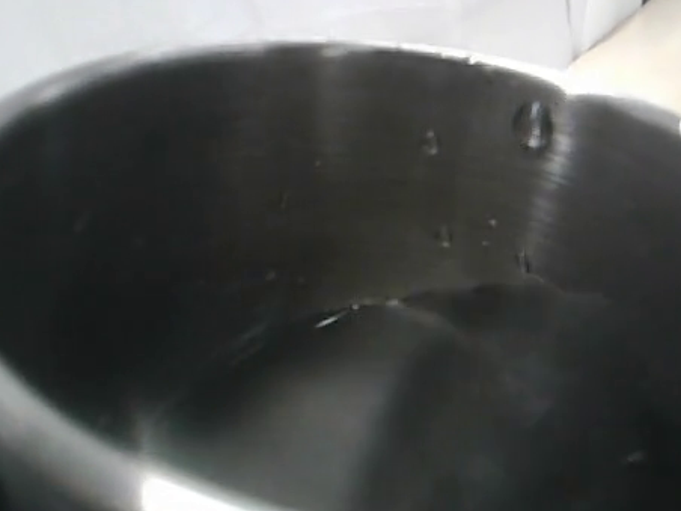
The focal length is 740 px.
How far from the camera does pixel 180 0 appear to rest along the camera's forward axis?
41.6cm

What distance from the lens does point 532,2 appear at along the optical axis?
0.704m

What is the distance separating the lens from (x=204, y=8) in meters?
0.428

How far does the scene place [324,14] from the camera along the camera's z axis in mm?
499

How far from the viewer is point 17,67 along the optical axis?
0.360 meters

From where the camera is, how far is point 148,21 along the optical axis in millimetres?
404

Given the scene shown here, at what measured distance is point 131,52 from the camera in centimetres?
40.2

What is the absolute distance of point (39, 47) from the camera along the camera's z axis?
0.365 meters

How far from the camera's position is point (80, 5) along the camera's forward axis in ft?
1.231
